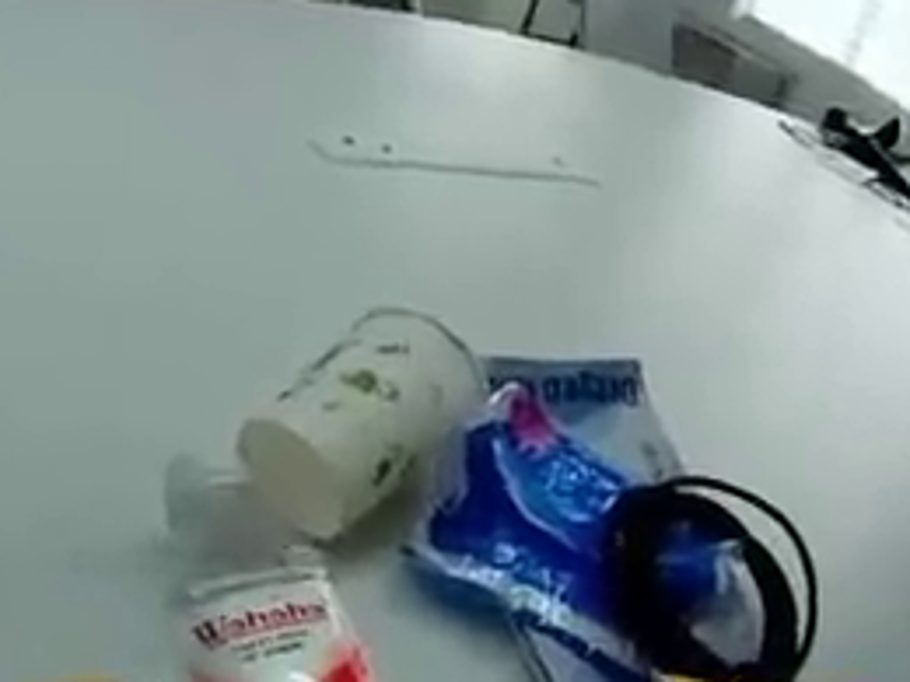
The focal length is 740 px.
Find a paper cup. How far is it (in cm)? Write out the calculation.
Position in the image: (386, 393)
Endpoints: (268, 501), (452, 335)
Size in the image = sqrt((452 - 268)^2 + (501 - 335)^2) = 248 px
Physical size ≈ 9.5 cm
Distance from the camera = focal length * physical size / size in the image = 740 * 9.5 / 248 = 28.3 cm
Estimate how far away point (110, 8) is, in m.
0.784
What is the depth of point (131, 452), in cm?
28.7
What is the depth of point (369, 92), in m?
0.725
